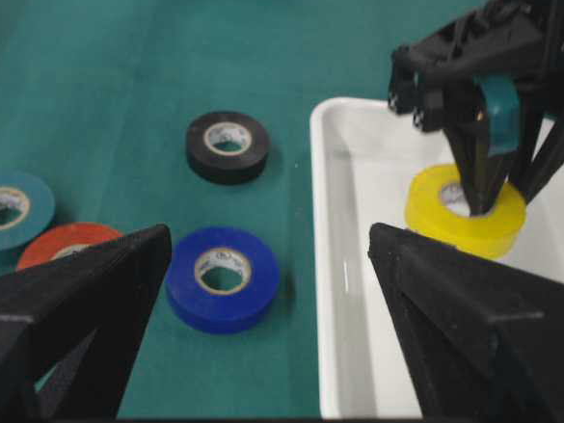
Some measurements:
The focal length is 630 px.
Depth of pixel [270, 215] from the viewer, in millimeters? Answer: 464 mm
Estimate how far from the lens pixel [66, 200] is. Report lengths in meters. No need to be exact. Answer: 0.45 m
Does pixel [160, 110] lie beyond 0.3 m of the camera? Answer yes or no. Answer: yes
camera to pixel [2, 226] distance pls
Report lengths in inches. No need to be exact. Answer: 16 in
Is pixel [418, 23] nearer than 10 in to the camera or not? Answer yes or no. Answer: no
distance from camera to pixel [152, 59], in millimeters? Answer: 565 mm
